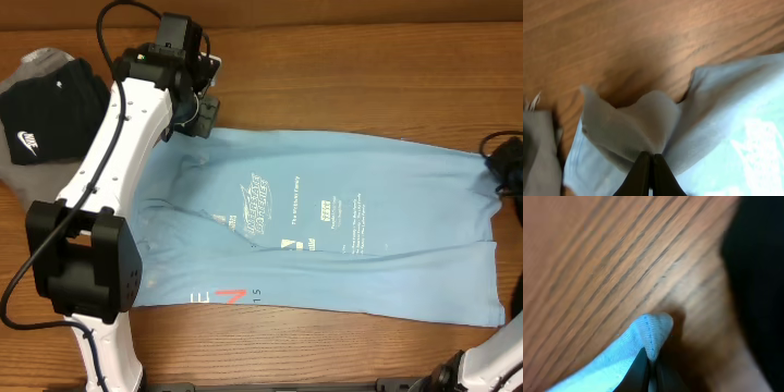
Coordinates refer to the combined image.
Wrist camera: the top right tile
1. Give me the depth of point (x=653, y=70). [centimetres]
21.4 centimetres
2. What is the depth value of point (x=653, y=26) in centimetres?
20.6 centimetres
3. How far back from the lens is point (x=743, y=159) in centimetres?
22.3 centimetres
4. Distance, point (x=653, y=70) to point (x=653, y=26) in centimetres?
5.1 centimetres
5. Any idea how far point (x=610, y=99) is from point (x=736, y=164) in centimetres?
18.1 centimetres
6. For this image, determine the depth of point (x=679, y=136). [centimetres]
21.1 centimetres
7. Tell me how far into the scene point (x=736, y=164) sits, measured from the camera. [centimetres]
22.5 centimetres
